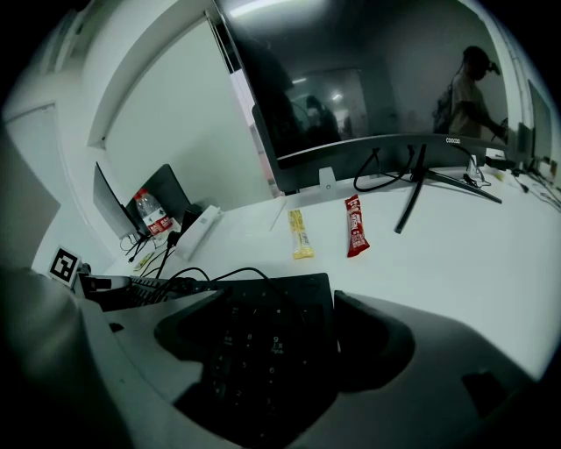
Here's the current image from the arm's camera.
Depth of the surface at (346, 201) minus depth of the surface at (380, 131)?
Answer: Roughly 4.2 inches
What's the range from the camera to the surface at (298, 167)?
Answer: Roughly 12.2 inches
Which object, the surface at (372, 246) or the surface at (200, 146), has more distance to the camera?
Answer: The surface at (200, 146)
I want to know how far the surface at (330, 117) is from the surface at (372, 246).
Answer: Roughly 6.6 inches
